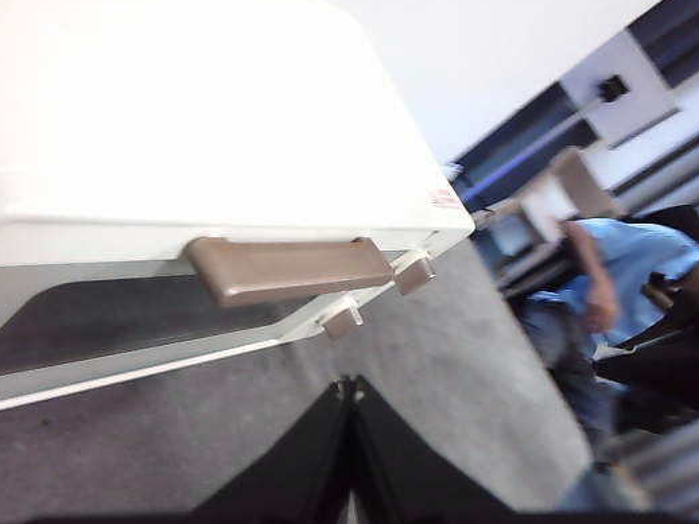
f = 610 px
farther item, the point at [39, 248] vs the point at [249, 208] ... the point at [249, 208]
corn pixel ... not in the image
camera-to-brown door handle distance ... 25.9 centimeters
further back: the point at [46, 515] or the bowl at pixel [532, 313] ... not in this picture
